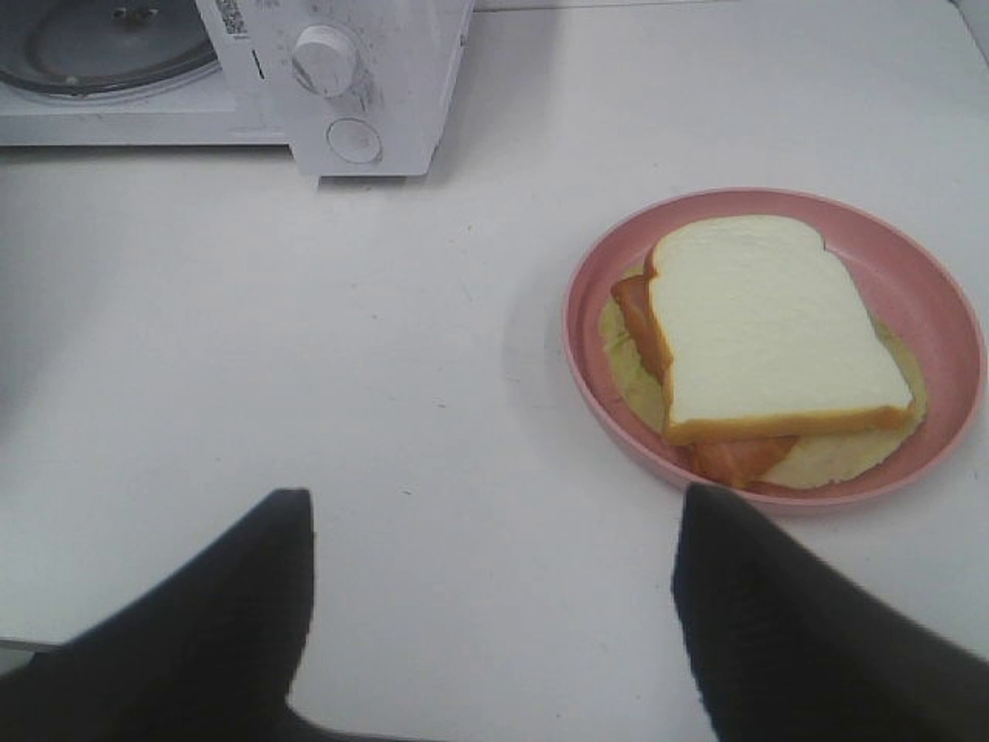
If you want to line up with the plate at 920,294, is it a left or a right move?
right

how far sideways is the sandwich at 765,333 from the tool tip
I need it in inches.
5.3 to the right

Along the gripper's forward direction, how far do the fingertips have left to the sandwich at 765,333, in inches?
9.8

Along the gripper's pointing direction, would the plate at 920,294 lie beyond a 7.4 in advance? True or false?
True.

